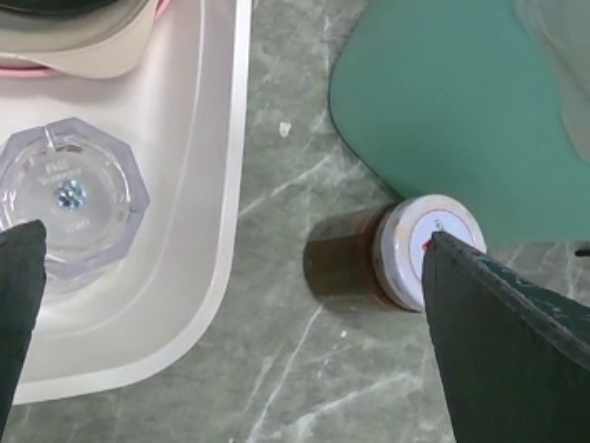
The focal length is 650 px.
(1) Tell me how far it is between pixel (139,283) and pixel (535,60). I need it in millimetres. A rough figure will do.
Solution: 222 mm
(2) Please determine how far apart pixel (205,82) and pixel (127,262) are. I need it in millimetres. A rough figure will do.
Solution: 105 mm
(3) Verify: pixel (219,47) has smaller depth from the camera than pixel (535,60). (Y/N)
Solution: N
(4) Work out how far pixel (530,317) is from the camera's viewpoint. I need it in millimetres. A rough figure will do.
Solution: 96 mm
